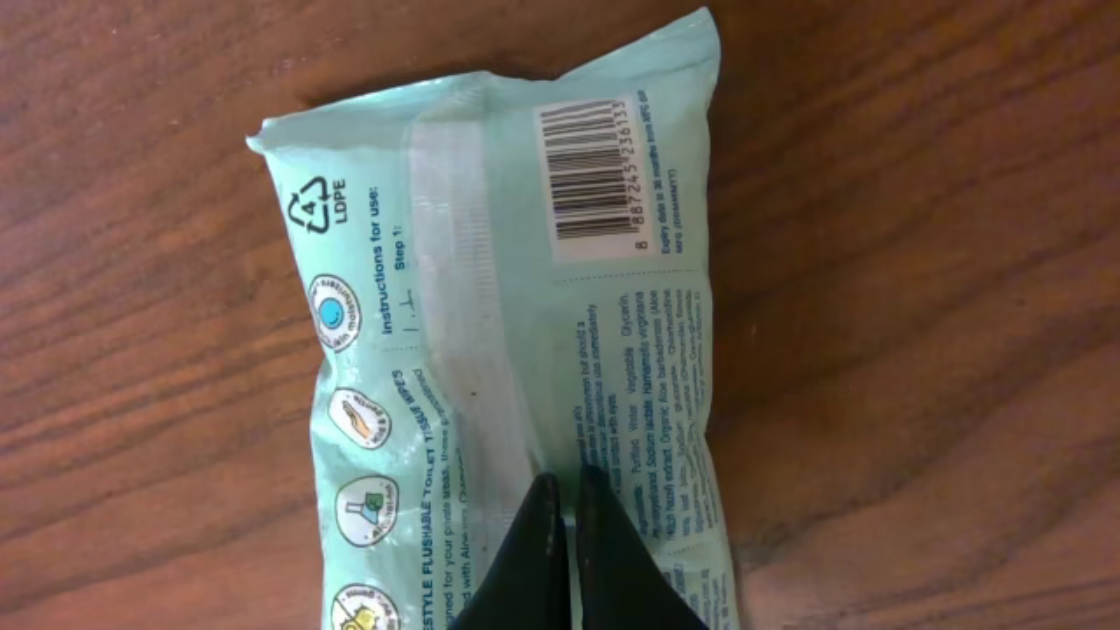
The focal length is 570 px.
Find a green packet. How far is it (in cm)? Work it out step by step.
Location: (492, 195)
Opposite edges: (318, 332), (712, 319)
Span in the image = sqrt((712 - 318)^2 + (332 - 319)^2) = 394 px
Physical span ≈ 6.6 cm
Depth = focal length * physical span / span in the image = 570 * 6.6 / 394 = 9.5 cm
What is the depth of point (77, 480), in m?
0.133
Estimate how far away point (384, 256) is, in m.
0.091
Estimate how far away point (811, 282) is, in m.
0.106
